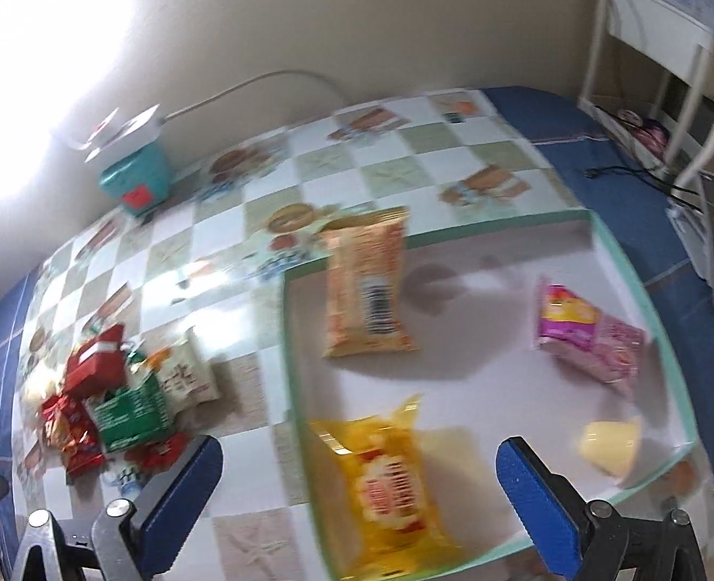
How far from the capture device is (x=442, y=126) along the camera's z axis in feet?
1.24

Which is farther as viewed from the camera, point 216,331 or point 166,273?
point 166,273

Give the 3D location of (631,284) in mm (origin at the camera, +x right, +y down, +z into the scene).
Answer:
(236, -16, 214)

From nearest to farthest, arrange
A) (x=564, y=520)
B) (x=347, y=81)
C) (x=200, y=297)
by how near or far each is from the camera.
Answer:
(x=564, y=520) < (x=200, y=297) < (x=347, y=81)

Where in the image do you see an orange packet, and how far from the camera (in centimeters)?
(367,284), 21.1 centimeters

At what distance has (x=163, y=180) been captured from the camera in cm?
38.2

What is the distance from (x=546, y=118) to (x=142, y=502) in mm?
562

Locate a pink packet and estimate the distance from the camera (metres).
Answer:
(588, 333), 0.183 metres

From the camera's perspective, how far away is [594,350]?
0.18 meters

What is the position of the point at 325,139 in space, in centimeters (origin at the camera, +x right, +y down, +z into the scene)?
(-3.9, -19.5, 39.2)

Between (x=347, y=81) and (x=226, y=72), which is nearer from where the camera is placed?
(x=226, y=72)

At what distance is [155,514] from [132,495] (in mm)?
235

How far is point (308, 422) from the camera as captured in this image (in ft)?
0.64

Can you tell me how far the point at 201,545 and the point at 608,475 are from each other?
1.019 ft

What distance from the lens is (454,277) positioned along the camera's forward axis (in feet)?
0.85

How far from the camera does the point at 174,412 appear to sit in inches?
8.68

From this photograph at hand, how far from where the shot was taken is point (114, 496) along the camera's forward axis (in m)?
0.20

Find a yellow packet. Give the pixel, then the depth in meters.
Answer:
[389, 489], 0.146 meters

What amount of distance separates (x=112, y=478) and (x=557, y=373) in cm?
39.0

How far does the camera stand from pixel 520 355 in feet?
0.72
